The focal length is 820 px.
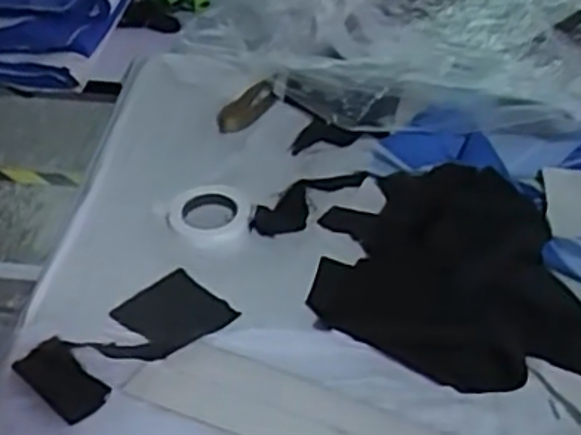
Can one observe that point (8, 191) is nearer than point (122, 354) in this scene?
No

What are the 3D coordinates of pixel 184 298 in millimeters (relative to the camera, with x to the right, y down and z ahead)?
(-69, 53, 538)

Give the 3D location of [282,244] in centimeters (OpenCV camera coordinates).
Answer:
(-0.6, 1.9, 58.3)

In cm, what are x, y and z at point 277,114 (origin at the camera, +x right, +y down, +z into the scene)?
(-1.1, -8.9, 70.9)

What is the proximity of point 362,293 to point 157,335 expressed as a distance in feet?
0.438

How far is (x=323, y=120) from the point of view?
0.685 m

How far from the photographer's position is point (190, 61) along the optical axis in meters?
0.788

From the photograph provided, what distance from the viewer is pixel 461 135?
2.102 feet

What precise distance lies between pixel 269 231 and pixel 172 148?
0.435 ft

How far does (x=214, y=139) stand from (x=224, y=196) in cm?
9.0

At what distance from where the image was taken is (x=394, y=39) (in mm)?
848

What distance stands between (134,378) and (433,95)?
0.348m

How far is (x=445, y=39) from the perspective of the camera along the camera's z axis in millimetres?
856

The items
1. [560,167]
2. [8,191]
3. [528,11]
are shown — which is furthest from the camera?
[8,191]

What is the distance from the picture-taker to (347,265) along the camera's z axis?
570 mm

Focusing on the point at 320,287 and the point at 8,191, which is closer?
the point at 320,287

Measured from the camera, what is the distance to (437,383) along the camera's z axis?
0.486m

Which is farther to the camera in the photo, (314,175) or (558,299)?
(314,175)

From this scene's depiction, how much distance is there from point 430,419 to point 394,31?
49.4 centimetres

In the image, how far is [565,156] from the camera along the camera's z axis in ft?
2.053

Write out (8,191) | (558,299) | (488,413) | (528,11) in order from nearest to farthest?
1. (488,413)
2. (558,299)
3. (528,11)
4. (8,191)

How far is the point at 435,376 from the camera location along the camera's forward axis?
48.8 centimetres

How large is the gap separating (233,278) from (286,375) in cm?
8.9
